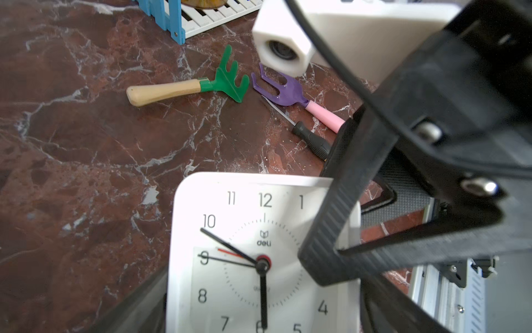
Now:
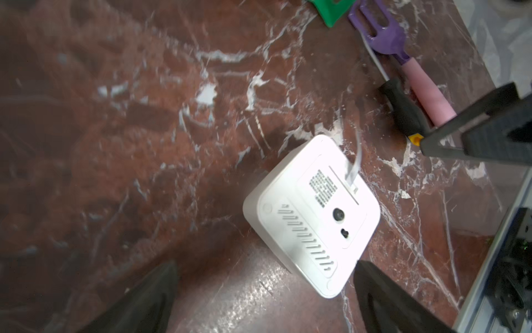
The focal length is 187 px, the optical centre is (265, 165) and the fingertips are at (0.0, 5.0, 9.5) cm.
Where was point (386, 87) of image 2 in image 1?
[296, 130]
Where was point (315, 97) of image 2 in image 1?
[240, 161]
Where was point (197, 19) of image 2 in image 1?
[132, 142]
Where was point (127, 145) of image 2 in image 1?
[93, 261]
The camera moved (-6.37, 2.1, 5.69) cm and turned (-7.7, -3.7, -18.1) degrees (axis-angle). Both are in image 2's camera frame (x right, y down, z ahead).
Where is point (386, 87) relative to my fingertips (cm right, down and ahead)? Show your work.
Match in image 1: (296, 130)
Lens distortion: small
With the camera's turn undone = (296, 130) rotated by (7.7, 3.7, 18.1) degrees = (323, 117)
Disparity in x = 323 - 386 = -63 px
Pixels from centre = 323 - 265 = 58 px
Depth = (focal length × move right - pixels from centre × move ahead) / disparity = (187 × (-6.37) - 58 × 5.69) / (-63) = (-1191.19 - 330.02) / (-63) = -1521.21 / (-63) = 24.1 cm
Right of the camera ≈ 15.7 cm
Down from the camera ≈ -9.4 cm
From the fingertips = (right, down, depth) - fingertips = (15.7, -9.4, 24.1) - (0.0, 5.0, 9.5) = (15.7, -14.4, 14.6) cm
Between the fingers? no
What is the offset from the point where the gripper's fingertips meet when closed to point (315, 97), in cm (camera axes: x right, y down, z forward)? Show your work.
Match in image 1: (240, 161)
Lens distortion: small
With the camera's turn undone = (240, 161) rotated by (7.7, 3.7, 18.1) degrees = (258, 130)
Disparity in x = 258 - 315 = -57 px
Pixels from centre = 258 - 265 = -7 px
Depth = (focal length × move right - pixels from centre × move ahead) / disparity = (187 × (-6.37) - (-7) × 5.69) / (-57) = (-1191.19 - (-39.83)) / (-57) = -1151.36 / (-57) = 20.2 cm
Right of the camera ≈ 5.5 cm
Down from the camera ≈ -6.8 cm
From the fingertips = (right, down, depth) - fingertips = (5.5, -6.8, 20.2) - (0.0, 5.0, 9.5) = (5.5, -11.8, 10.7) cm
Between the fingers? no
